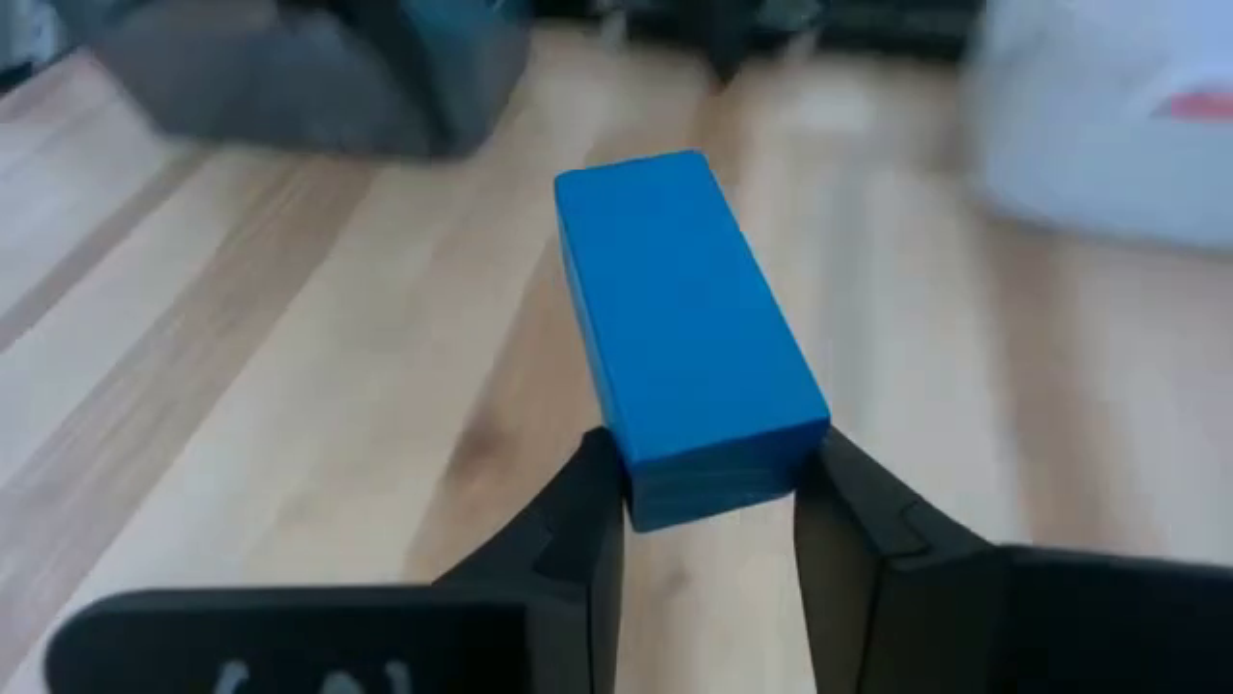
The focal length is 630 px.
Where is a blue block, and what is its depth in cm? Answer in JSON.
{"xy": [717, 415], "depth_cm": 9.1}
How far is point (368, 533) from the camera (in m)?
0.180
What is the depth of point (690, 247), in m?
0.110
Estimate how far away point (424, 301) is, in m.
0.232
